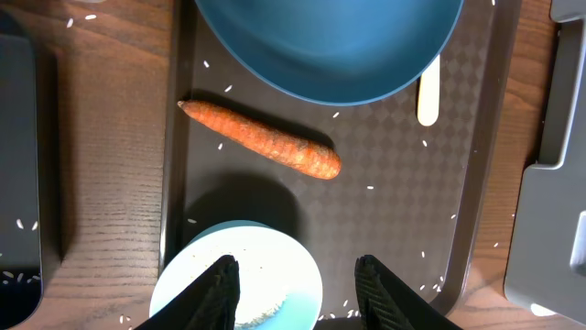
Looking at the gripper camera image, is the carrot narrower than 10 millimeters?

Nope.

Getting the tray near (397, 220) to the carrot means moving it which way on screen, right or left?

left

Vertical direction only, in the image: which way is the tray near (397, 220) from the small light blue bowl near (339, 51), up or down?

down

